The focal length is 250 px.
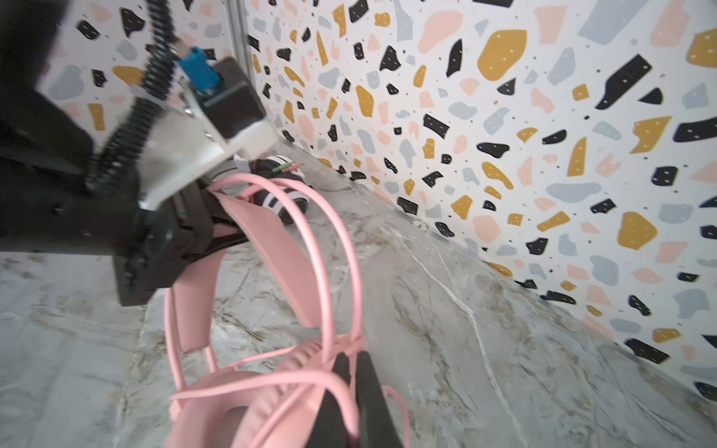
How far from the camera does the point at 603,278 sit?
44.1 cm

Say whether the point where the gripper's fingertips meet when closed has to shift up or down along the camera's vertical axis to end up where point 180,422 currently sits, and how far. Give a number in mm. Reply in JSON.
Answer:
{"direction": "down", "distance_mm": 67}

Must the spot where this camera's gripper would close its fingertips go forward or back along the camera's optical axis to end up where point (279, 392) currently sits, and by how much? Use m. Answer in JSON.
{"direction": "forward", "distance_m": 0.025}

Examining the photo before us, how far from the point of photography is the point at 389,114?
52.0 cm

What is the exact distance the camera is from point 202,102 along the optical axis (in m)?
0.14

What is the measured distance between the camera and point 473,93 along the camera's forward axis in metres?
0.41

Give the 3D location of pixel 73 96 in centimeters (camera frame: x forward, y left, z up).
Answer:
(46.0, 51.1, 21.3)

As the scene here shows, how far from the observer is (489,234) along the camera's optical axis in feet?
1.73

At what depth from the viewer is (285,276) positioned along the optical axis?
0.16m

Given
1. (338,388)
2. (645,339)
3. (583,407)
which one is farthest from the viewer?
(645,339)

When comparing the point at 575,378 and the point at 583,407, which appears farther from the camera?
the point at 575,378

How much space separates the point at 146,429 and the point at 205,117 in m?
0.37

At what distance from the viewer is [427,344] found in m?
0.41

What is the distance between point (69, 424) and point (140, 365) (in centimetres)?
7.6

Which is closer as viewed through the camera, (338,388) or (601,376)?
(338,388)

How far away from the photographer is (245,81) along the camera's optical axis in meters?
0.14

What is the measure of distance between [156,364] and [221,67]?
38.7cm

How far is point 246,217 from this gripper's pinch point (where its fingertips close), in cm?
12.4

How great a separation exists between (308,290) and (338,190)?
464 mm

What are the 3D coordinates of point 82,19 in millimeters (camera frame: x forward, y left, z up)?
(428, 459, 321)

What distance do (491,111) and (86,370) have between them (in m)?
0.68

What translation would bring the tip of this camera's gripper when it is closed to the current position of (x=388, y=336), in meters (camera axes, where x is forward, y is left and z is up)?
(0.319, -0.060, -0.127)

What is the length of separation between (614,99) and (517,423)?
1.422ft

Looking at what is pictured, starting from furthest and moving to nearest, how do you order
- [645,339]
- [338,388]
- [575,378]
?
[645,339], [575,378], [338,388]

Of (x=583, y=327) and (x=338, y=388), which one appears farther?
(x=583, y=327)

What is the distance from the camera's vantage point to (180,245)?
0.15 meters

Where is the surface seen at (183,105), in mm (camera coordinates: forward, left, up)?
(142, 96, 61)
